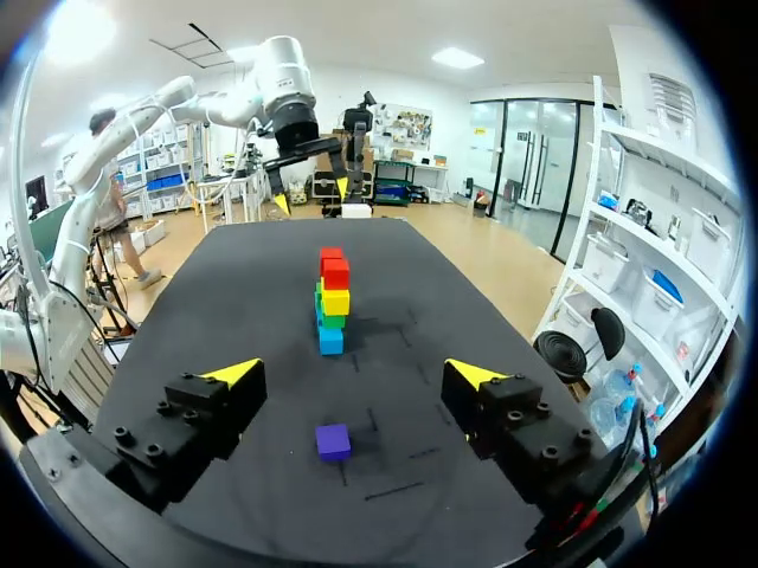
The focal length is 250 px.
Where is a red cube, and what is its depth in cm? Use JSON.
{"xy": [335, 266], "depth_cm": 30.7}
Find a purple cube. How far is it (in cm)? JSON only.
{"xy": [333, 440], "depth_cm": 19.7}
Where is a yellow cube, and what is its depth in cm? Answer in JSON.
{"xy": [335, 301], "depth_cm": 30.8}
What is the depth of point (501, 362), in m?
0.324
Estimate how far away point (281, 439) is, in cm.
21.5
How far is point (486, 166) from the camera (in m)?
3.992
